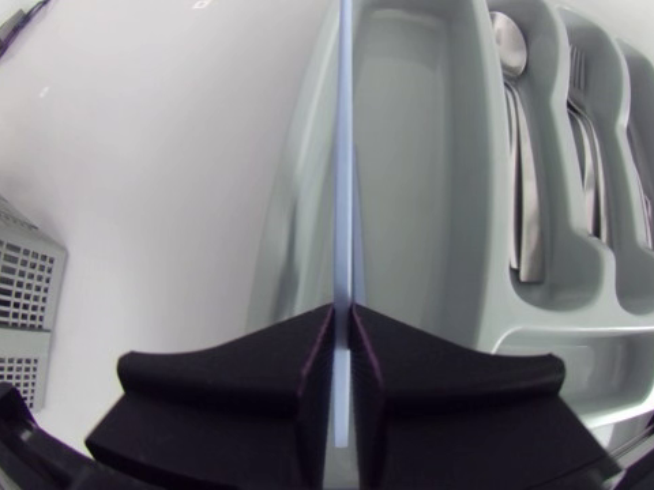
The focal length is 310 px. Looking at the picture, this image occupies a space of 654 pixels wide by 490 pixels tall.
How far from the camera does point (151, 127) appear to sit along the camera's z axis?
0.186 m

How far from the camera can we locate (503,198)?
10.6 cm

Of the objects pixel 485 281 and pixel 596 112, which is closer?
pixel 485 281

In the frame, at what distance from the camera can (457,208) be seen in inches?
5.53

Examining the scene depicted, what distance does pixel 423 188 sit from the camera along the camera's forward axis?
0.159 m

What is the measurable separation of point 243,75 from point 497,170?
177 millimetres

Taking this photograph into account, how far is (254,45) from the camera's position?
19.8 centimetres

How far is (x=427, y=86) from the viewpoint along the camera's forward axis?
6.92 inches

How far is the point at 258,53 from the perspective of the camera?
7.68 inches

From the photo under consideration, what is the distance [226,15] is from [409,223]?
0.245 m

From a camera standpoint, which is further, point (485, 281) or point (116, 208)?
point (116, 208)

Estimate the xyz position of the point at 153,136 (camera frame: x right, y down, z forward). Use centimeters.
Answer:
(-12.3, -7.4, 18.4)

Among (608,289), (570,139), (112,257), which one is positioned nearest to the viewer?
(608,289)

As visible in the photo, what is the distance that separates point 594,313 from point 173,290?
0.211 metres

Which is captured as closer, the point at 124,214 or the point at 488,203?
the point at 488,203

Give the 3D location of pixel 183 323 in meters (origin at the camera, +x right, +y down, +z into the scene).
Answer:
(-0.079, 0.043, 0.153)

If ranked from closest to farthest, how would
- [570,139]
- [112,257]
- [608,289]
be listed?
[608,289] < [570,139] < [112,257]

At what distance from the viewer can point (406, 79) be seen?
0.584 feet

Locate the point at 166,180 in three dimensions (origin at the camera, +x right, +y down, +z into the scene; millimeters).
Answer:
(-102, -39, 174)

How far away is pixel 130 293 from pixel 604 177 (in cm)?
32.0

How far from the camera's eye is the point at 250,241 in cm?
16.1

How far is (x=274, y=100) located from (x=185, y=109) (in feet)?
0.216

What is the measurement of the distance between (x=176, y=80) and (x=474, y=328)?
0.251 meters
